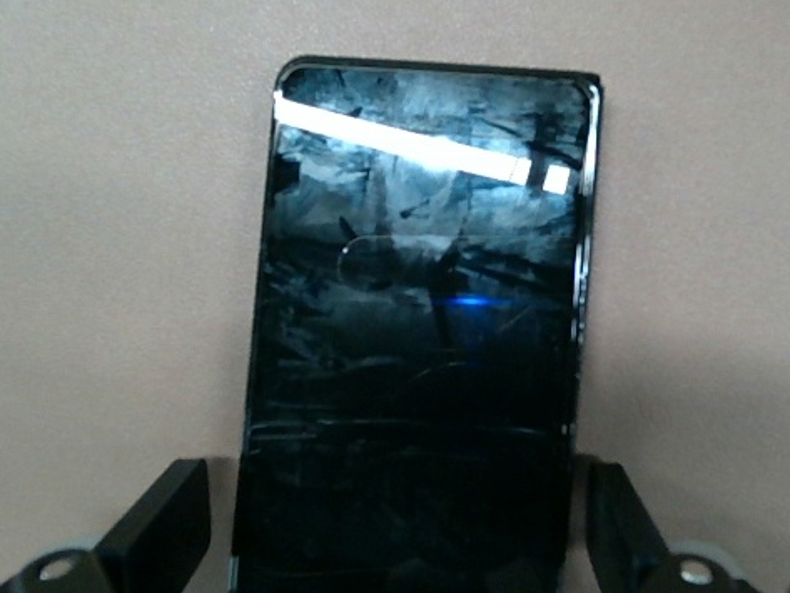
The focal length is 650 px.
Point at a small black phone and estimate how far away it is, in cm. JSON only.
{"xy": [406, 461], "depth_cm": 13.7}
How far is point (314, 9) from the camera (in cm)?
15.4
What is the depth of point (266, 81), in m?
0.154
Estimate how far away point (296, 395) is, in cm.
14.0
